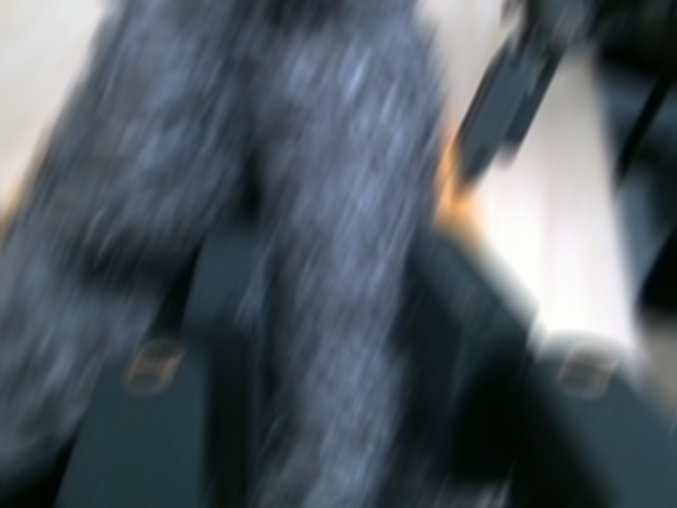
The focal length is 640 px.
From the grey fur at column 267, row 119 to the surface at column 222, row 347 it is 3.3 centimetres.
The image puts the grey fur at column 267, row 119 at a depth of 8.8 centimetres.
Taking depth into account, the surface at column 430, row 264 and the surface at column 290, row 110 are 2.8 centimetres apart.
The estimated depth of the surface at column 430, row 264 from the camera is 8.7 centimetres.
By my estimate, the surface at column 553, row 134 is 32.5 centimetres from the camera.
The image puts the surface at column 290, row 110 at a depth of 8.6 centimetres.
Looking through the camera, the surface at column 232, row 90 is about 8.8 centimetres away.
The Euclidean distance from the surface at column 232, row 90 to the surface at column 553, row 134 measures 26.7 centimetres.
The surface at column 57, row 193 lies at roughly 8.7 centimetres from the camera.
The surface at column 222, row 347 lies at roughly 7.3 centimetres from the camera.
